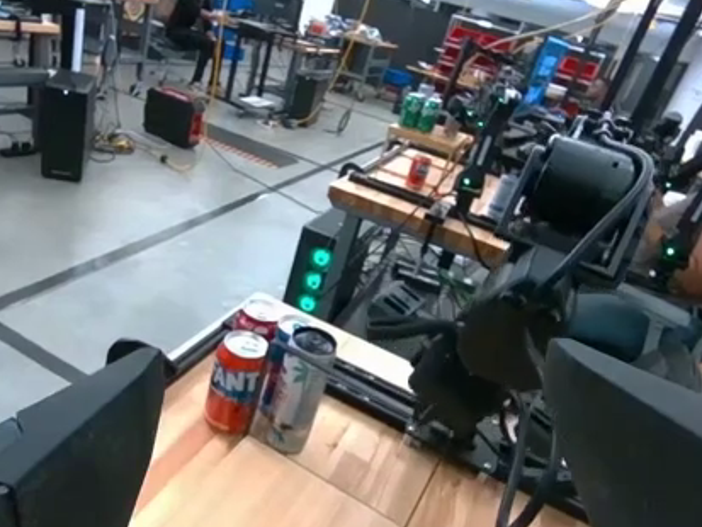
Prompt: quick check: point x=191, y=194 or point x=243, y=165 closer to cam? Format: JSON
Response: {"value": "point x=191, y=194"}

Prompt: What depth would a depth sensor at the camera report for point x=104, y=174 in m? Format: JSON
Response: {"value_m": 3.56}

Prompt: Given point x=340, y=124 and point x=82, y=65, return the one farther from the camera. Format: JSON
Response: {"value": "point x=340, y=124"}

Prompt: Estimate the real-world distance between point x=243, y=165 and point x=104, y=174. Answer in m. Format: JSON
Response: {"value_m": 1.21}

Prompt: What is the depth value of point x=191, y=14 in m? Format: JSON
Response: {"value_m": 5.17}

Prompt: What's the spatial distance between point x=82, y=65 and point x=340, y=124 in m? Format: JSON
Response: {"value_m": 2.69}

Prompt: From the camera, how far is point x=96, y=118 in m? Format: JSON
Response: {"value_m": 3.86}

